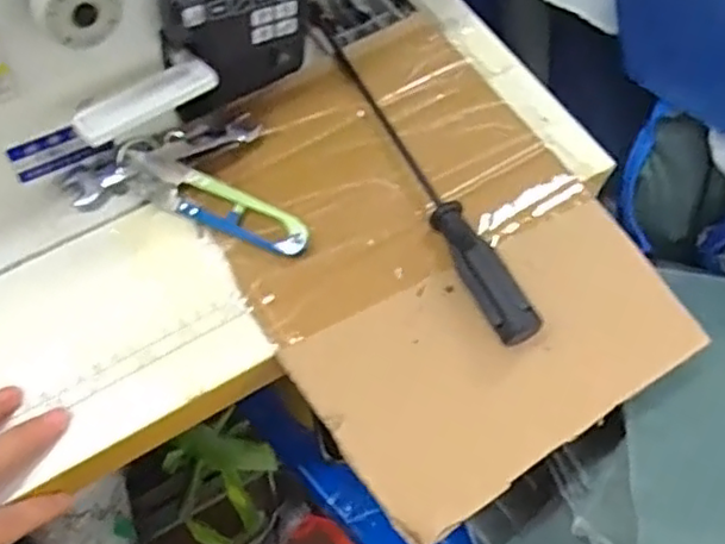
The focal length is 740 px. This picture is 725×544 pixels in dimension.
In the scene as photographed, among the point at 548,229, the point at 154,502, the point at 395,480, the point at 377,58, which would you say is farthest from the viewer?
the point at 154,502

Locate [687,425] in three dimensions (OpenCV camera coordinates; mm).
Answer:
(202, 96, 468)

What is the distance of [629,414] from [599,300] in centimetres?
8.4

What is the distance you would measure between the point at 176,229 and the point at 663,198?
38.5cm

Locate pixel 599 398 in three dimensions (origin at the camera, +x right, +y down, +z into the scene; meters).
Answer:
(0.127, 0.068, 0.404)

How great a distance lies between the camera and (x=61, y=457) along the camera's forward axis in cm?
36.9

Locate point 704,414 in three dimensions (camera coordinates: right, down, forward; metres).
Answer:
(0.213, 0.090, 0.472)

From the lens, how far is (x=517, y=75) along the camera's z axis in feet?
1.661

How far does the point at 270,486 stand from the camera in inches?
39.79

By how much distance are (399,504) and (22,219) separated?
0.263m

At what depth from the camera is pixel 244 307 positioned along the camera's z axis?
0.409 meters

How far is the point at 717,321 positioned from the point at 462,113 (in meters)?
0.223

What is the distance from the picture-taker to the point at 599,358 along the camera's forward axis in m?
0.413

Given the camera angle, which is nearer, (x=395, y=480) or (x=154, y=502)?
(x=395, y=480)

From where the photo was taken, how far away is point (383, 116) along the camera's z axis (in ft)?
1.527

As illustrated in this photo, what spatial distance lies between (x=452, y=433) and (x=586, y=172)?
0.188 meters

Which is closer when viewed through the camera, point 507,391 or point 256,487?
point 507,391

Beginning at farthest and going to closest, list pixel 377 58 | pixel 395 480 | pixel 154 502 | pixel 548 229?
1. pixel 154 502
2. pixel 377 58
3. pixel 548 229
4. pixel 395 480

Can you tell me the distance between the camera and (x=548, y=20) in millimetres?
630

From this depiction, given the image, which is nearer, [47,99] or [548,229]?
[47,99]

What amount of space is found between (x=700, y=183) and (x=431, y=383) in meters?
0.322

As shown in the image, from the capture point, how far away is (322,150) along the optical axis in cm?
45.3

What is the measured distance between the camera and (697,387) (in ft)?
1.575
